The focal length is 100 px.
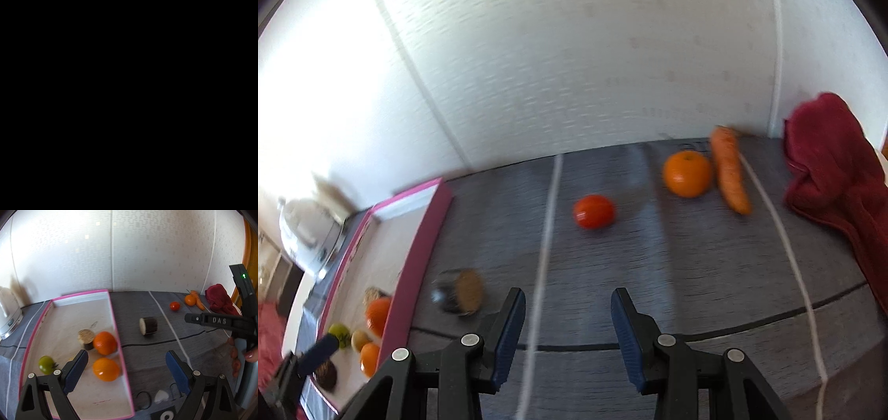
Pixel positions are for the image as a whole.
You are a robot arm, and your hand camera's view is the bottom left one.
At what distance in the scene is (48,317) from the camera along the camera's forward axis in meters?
0.224

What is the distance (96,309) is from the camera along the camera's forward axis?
0.263 m

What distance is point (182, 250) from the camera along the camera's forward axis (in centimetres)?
26.5

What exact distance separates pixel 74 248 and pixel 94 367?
304mm

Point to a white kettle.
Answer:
(5,315)

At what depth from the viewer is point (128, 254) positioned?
26.7 centimetres

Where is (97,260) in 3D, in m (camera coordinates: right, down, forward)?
(-0.091, -0.162, 0.263)

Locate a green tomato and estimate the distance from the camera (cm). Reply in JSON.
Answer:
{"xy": [46, 364], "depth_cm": 10.9}

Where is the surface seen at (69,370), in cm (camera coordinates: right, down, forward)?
(-4.8, 4.4, 6.4)

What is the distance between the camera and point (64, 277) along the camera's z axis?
0.271 metres

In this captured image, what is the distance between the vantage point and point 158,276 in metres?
0.325

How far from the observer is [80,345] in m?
0.176

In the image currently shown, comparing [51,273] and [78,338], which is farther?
[51,273]

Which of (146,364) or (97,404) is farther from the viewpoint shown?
(146,364)

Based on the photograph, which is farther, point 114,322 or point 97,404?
point 114,322

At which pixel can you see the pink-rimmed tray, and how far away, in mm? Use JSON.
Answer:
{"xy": [101, 314], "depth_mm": 248}

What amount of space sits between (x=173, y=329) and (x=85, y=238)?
0.335 meters

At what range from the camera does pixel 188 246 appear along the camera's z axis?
0.256m

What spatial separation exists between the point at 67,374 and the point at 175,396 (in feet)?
0.500

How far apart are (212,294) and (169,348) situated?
336mm
